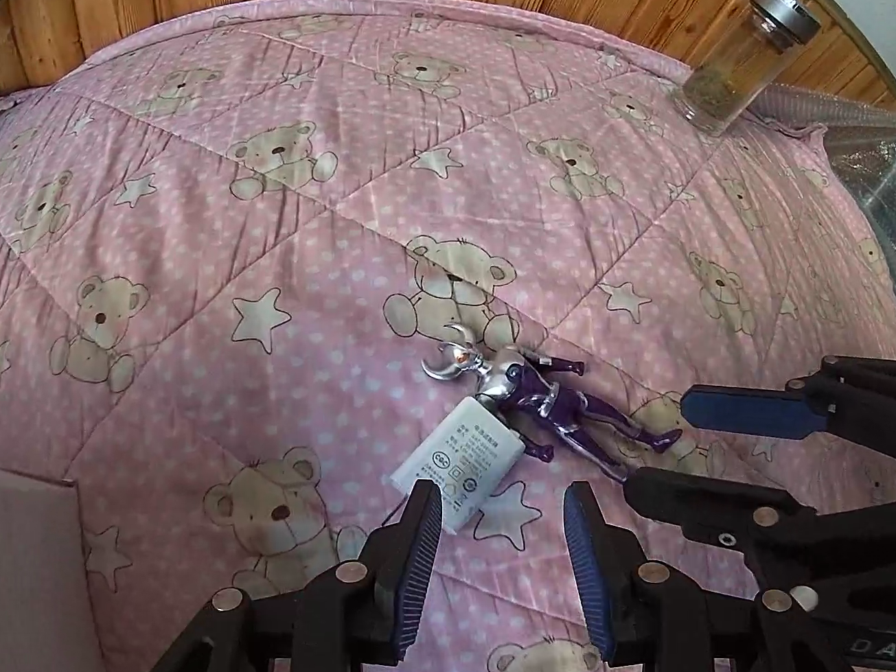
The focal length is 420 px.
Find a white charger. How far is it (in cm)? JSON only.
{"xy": [460, 462], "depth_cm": 14.6}
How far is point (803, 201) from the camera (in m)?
0.370
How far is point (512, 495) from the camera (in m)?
0.165
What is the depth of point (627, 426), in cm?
18.6
